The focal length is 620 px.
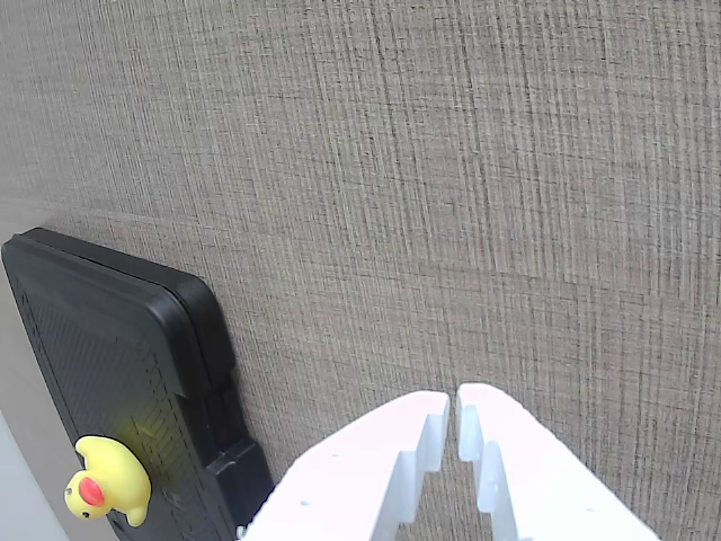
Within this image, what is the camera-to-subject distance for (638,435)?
0.12 m

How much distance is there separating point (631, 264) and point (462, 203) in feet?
0.11

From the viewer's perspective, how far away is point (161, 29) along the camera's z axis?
142mm

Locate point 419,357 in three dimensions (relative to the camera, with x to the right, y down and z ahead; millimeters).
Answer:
(3, 20, 138)

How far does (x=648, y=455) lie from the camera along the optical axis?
0.12m

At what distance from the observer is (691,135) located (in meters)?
0.09

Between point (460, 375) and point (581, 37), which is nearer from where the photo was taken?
point (581, 37)

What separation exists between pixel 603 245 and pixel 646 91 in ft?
0.10

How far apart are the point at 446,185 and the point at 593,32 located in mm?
42

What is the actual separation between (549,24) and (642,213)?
0.115ft

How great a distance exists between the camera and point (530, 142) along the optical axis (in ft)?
0.34

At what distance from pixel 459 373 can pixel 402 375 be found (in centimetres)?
1.6

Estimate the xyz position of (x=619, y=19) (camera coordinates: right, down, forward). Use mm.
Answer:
(34, -39, 85)

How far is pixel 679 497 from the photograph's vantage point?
0.12 m

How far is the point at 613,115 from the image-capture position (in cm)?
9.3

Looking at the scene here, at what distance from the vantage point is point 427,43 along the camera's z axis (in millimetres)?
105

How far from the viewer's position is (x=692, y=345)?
0.333 ft

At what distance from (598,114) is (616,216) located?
0.059ft

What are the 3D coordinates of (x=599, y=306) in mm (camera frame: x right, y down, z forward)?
(36, 7, 109)
